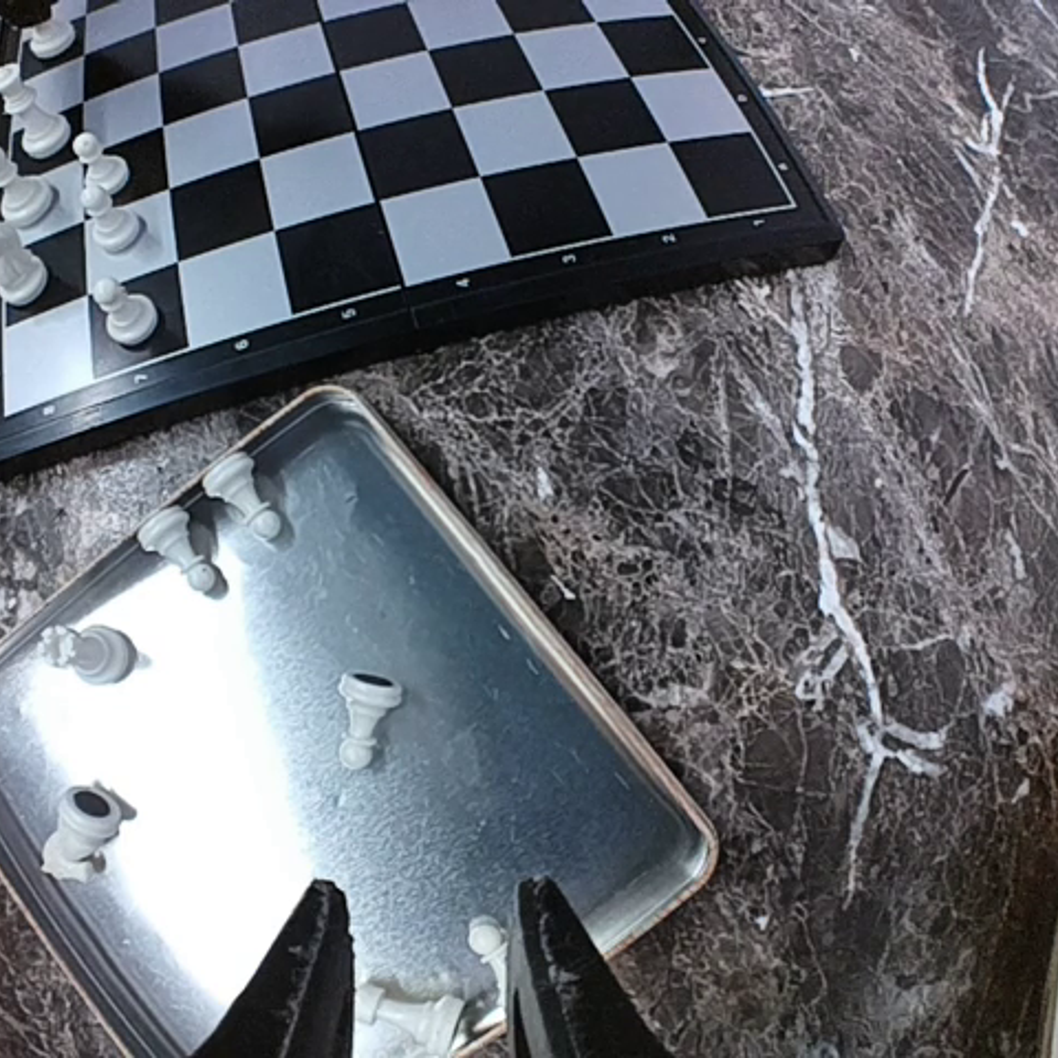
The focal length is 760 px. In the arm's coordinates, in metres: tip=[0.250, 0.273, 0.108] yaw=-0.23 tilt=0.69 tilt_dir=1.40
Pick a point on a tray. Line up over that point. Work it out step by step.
Tray: pixel (514, 772)
Where the gripper would land: (449, 818)
Offset right in the picture ≈ 0.018 m
Offset up in the picture ≈ 0.012 m
Picture right, in the arm's axes = (cos(yaw), sin(yaw)) = (cos(-0.23), sin(-0.23)) = (0.974, -0.228)
Picture up, in the arm's axes = (-sin(yaw), cos(yaw)) = (0.228, 0.974)
Move = offset right × picture right + offset up × picture up = 0.018 × (0.974, -0.228) + 0.012 × (0.228, 0.974) = (0.020, 0.008) m
New position = tip + move = (0.250, 0.273) + (0.020, 0.008) = (0.270, 0.281) m
Length of the move = √(0.020² + 0.008²) = 0.022 m
Lined up before the move (within 0.02 m)? 0.022 ≥ 0.02, so no
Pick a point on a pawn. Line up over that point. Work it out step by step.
Pawn: pixel (106, 170)
Where the gripper would land: (449, 818)
Offset right in the picture ≈ -0.110 m
Offset up in the picture ≈ 0.197 m
Picture right, in the arm's axes = (cos(yaw), sin(yaw)) = (cos(-0.23), sin(-0.23)) = (0.974, -0.228)
Picture up, in the arm's axes = (-sin(yaw), cos(yaw)) = (0.228, 0.974)
Move = offset right × picture right + offset up × picture up = -0.110 × (0.974, -0.228) + 0.197 × (0.228, 0.974) = (-0.062, 0.217) m
New position = tip + move = (0.250, 0.273) + (-0.062, 0.217) = (0.188, 0.490) m
Length of the move = √((-0.062)² + 0.217²) = 0.226 m
Lined up before the move (within 0.02 m)? 0.226 ≥ 0.02, so no
